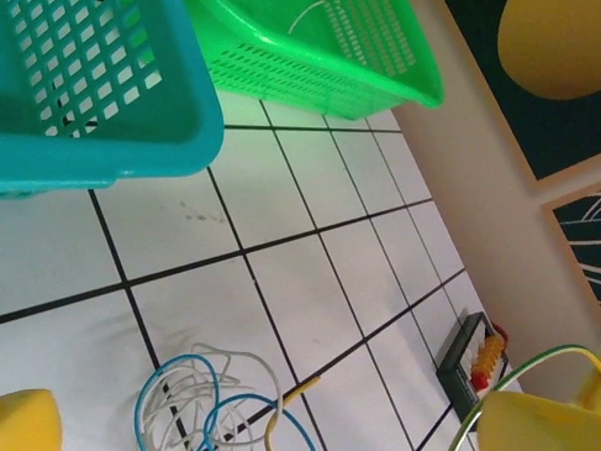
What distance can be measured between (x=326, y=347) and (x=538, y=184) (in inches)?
17.09

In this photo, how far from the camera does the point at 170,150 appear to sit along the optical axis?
6.90 inches

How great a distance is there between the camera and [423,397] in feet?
1.470

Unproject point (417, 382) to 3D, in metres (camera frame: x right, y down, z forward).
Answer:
(0.106, 0.143, 0.450)

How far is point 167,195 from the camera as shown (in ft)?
1.011

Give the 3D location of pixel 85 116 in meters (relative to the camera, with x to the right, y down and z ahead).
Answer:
(-0.102, -0.052, 0.225)

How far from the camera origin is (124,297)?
0.256 metres

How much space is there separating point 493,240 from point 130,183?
54.9cm

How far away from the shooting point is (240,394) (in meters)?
0.276

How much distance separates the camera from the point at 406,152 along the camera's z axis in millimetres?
661

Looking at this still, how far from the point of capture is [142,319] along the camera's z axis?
259 millimetres

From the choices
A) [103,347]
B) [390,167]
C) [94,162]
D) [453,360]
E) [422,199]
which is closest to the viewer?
[94,162]

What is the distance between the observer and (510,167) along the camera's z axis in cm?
67.5

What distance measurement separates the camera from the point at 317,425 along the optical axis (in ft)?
1.082

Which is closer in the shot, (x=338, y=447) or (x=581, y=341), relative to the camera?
(x=338, y=447)

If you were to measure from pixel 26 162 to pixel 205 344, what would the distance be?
7.03 inches

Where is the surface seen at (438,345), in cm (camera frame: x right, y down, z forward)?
(14.1, 12.3, 50.9)

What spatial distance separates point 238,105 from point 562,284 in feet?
1.627

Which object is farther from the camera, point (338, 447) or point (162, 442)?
point (338, 447)

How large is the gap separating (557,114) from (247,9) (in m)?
0.415

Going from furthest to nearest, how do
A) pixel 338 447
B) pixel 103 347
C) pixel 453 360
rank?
pixel 453 360 > pixel 338 447 > pixel 103 347

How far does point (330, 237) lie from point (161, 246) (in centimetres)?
18.3

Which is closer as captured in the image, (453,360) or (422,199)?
(453,360)
